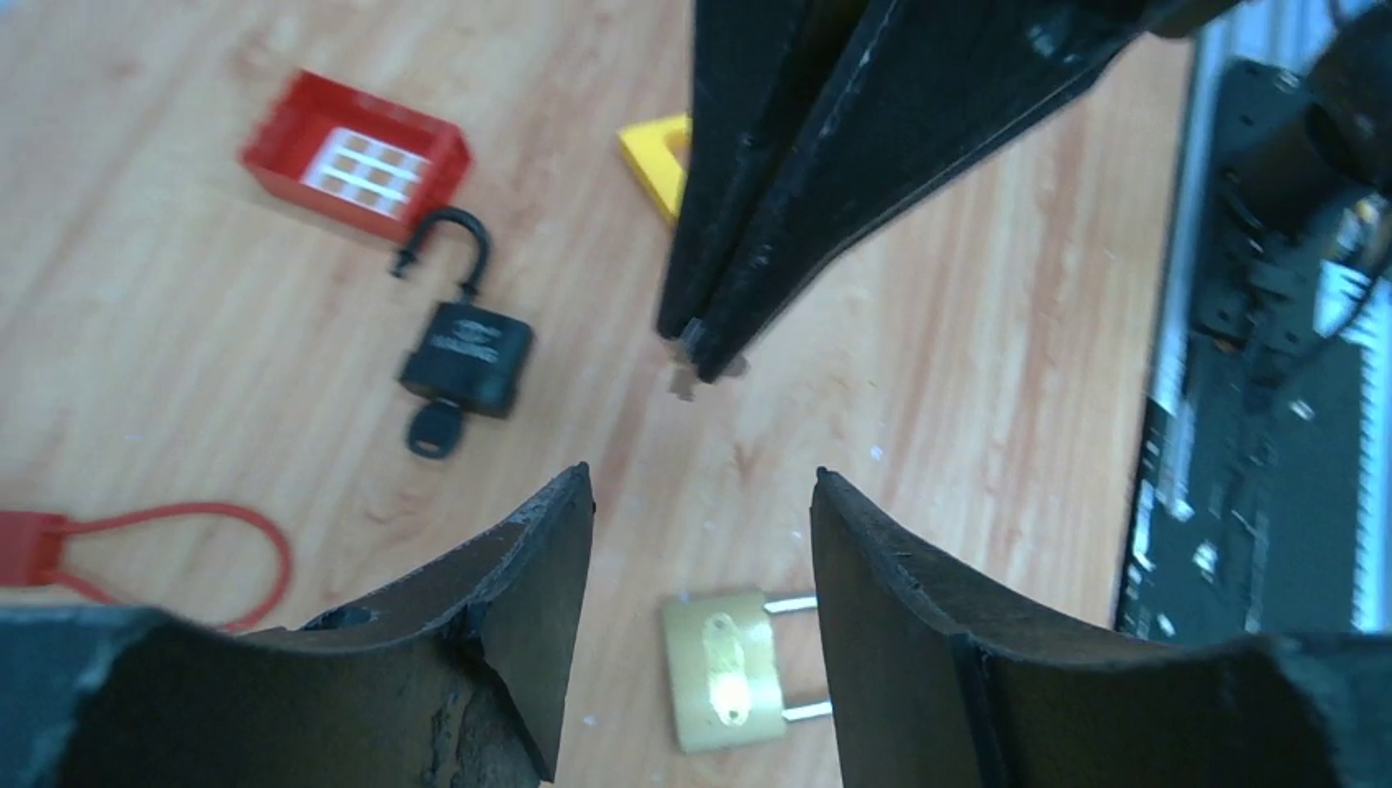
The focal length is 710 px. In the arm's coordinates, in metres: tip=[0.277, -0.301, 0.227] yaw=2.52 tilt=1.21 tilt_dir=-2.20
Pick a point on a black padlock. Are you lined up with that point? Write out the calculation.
Black padlock: at (462, 370)
Where the gripper would land if lowered straight down: (697, 569)
Offset right in the picture ~ -0.116 m
Offset up in the picture ~ 0.090 m
Picture right, in the arm's axes = (cos(yaw), sin(yaw)) = (cos(2.52), sin(2.52)) = (-0.813, 0.582)
Picture up, in the arm's axes = (-sin(yaw), cos(yaw)) = (-0.582, -0.813)
Move = offset right * picture right + offset up * picture up = -0.116 * (-0.813, 0.582) + 0.090 * (-0.582, -0.813) = (0.042, -0.141) m
Goal = tip + move = (0.277, -0.301) + (0.042, -0.141) = (0.319, -0.442) m
Length of the move = sqrt(0.042**2 + (-0.141)**2) = 0.147 m
Lined up (within 0.02 m)? 0.147 >= 0.02, so no
